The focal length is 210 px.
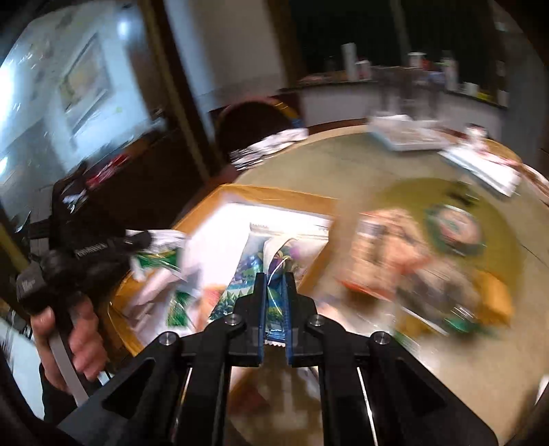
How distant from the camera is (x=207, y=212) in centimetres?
38.8

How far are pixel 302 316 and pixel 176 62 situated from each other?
1750 mm

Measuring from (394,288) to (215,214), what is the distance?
32.9 centimetres

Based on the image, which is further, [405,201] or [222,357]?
[405,201]

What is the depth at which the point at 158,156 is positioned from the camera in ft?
3.601

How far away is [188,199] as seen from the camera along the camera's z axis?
4.631 feet

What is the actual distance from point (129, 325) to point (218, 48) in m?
1.799

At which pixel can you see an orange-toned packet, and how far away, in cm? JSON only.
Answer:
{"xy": [384, 246], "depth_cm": 22.7}

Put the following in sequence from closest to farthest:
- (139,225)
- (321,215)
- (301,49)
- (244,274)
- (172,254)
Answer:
(244,274)
(172,254)
(321,215)
(139,225)
(301,49)

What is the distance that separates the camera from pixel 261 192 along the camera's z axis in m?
0.369

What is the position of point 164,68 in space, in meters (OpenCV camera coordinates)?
(-0.758, -1.114, 1.030)

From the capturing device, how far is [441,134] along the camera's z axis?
17.19 inches

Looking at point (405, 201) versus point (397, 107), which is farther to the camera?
point (397, 107)

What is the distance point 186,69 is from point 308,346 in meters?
1.820

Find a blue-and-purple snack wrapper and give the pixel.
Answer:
[255, 261]

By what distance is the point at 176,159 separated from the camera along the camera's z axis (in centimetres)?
125.2

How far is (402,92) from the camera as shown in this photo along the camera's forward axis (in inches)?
39.71

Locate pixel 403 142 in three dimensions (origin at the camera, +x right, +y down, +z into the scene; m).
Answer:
(0.358, -0.230, 0.466)

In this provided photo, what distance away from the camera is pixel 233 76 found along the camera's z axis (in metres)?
1.329
